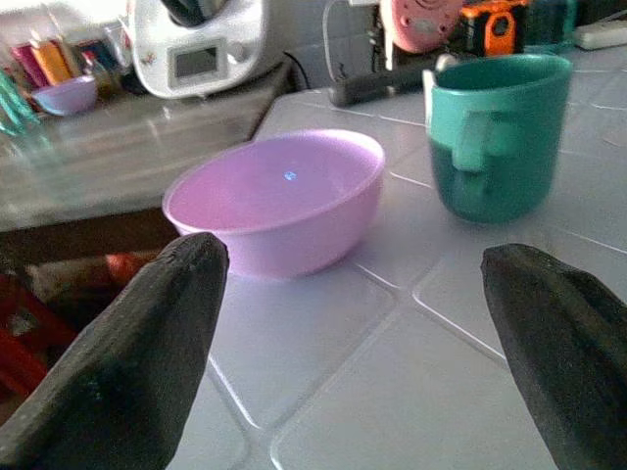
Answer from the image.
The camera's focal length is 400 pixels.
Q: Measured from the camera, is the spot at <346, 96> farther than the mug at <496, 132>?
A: Yep.
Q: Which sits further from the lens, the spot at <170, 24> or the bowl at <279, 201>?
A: It would be the spot at <170, 24>.
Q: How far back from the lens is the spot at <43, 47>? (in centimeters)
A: It's 93.5 cm away.
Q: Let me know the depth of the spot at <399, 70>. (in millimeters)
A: The depth is 531 mm.
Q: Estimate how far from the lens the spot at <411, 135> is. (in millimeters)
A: 419 mm.
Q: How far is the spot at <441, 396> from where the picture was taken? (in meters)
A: Maybe 0.170 m.
